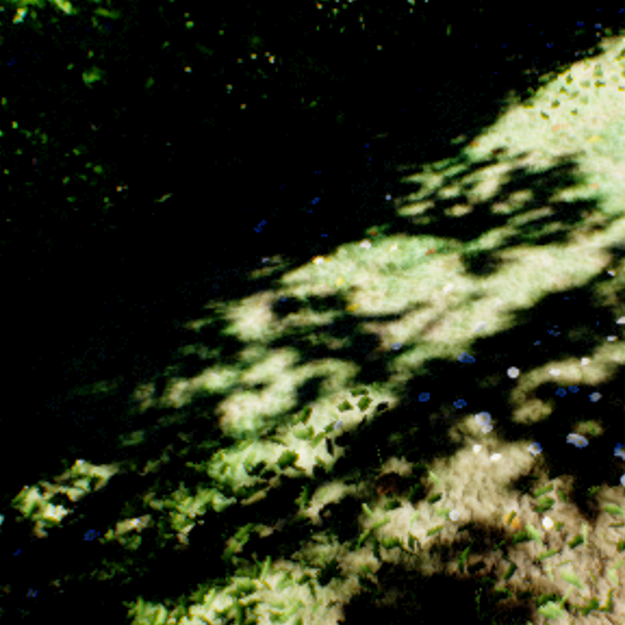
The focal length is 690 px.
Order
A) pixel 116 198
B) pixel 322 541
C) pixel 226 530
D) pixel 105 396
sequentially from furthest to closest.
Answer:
pixel 116 198 → pixel 105 396 → pixel 226 530 → pixel 322 541

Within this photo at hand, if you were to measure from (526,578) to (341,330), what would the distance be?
2253mm

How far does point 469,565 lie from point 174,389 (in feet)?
8.33

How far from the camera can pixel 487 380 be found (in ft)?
12.9

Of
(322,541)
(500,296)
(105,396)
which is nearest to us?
(322,541)

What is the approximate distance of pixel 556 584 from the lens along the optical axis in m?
2.86

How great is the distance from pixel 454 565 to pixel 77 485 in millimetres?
2466

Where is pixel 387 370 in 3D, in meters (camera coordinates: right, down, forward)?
(0.49, 0.37, 4.31)

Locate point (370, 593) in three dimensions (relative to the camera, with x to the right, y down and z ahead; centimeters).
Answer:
(27, 129, 308)

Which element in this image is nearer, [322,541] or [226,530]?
[322,541]

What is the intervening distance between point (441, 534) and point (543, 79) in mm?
5131

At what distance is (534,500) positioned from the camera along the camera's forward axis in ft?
10.5

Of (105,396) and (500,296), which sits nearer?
(500,296)

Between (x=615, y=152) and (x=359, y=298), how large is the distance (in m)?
2.42

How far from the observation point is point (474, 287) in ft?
15.2

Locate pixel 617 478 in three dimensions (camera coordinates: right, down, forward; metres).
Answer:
(1.47, 0.80, 3.08)

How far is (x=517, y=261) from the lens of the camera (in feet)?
15.4

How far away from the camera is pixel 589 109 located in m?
6.01

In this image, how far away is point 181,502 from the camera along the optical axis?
3.99 meters

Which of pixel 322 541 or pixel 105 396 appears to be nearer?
pixel 322 541

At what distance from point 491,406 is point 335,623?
143 cm

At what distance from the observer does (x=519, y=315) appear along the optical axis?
4.27 metres

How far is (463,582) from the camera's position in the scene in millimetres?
3029
